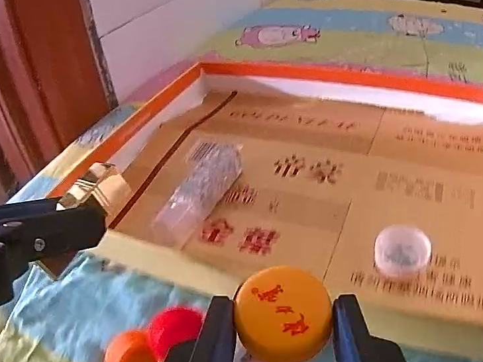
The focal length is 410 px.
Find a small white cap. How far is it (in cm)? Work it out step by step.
Location: (402, 249)
Endpoints: (374, 252), (431, 252)
Apparent size = 431 - 374 = 57 px
Real size: about 3.1 cm
Distance from the camera = focal length * real size / apparent size = 410 * 3.1 / 57 = 22.3 cm
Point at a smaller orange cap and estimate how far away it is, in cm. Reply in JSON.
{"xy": [284, 317], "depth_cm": 11.4}
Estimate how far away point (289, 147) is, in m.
0.30
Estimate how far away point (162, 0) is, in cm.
45.6
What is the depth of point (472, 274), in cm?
20.6
